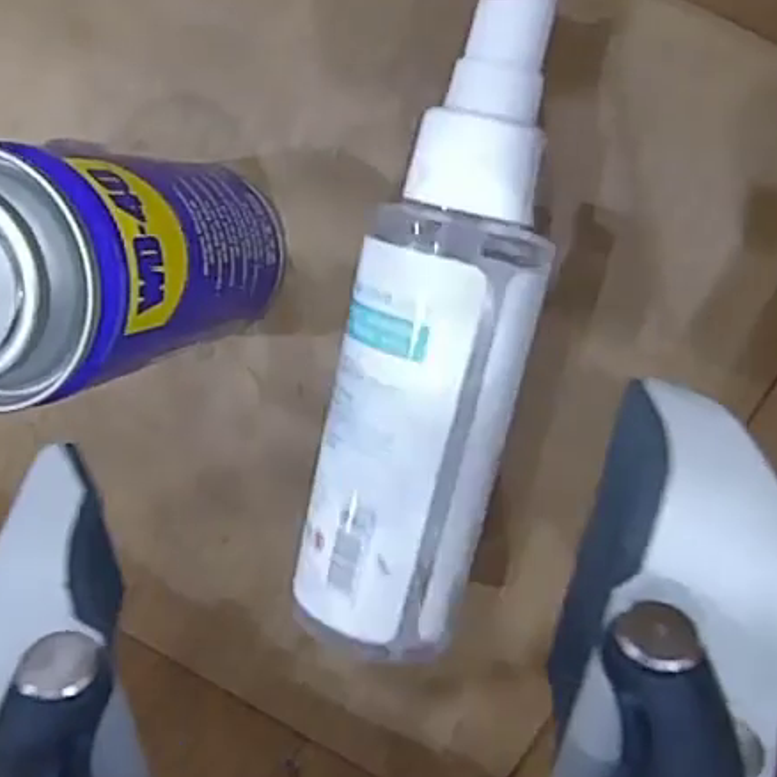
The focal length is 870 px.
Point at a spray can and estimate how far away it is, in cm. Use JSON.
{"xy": [48, 268], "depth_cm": 13.3}
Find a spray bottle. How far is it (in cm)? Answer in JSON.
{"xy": [424, 357], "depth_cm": 16.9}
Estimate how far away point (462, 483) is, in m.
0.18
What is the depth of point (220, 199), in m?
0.20
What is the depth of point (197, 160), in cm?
22.9
